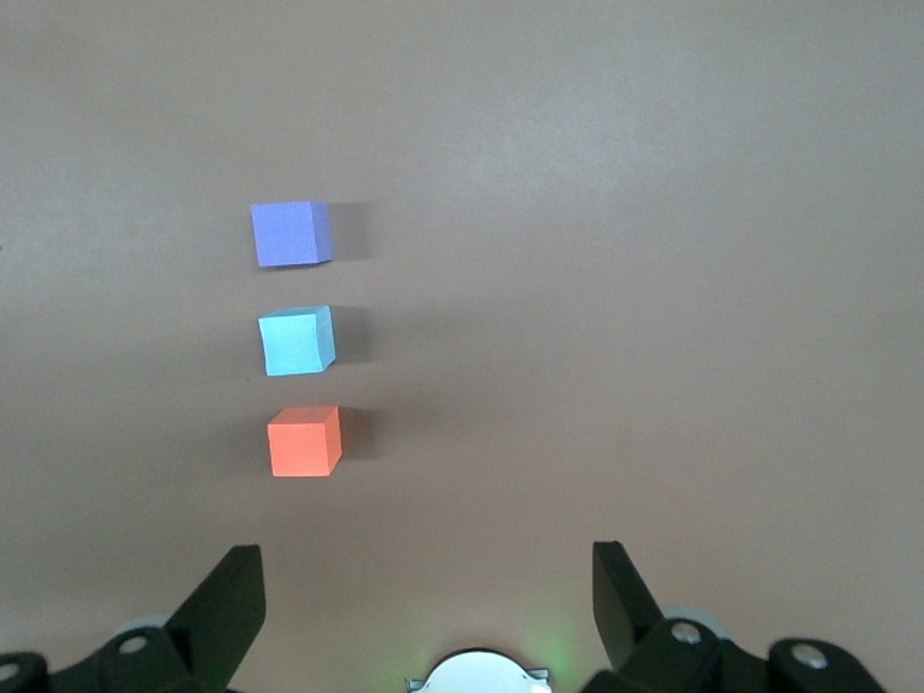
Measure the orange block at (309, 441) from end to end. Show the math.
True size ≈ 7.5 cm
Edge pixels: (269, 443), (340, 440)
Size in the image = sqrt((340 - 269)^2 + (443 - 440)^2) = 71 px
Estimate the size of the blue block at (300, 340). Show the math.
True size ≈ 7.3 cm
Edge pixels: (262, 345), (333, 337)
Size in the image = sqrt((333 - 262)^2 + (345 - 337)^2) = 71 px
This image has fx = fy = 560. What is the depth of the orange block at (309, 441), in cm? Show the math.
Depth = focal length * true size / size in the image = 560 * 7.5 / 71 = 59.2 cm
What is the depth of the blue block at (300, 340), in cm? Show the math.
Depth = focal length * true size / size in the image = 560 * 7.3 / 71 = 57.6 cm
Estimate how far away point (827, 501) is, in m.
0.663
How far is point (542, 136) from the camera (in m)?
0.571
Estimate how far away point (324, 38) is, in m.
0.554
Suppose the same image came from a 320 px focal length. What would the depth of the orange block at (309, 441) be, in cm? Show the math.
Depth = focal length * true size / size in the image = 320 * 7.5 / 71 = 33.8 cm
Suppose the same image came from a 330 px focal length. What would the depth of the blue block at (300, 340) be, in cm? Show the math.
Depth = focal length * true size / size in the image = 330 * 7.3 / 71 = 33.9 cm
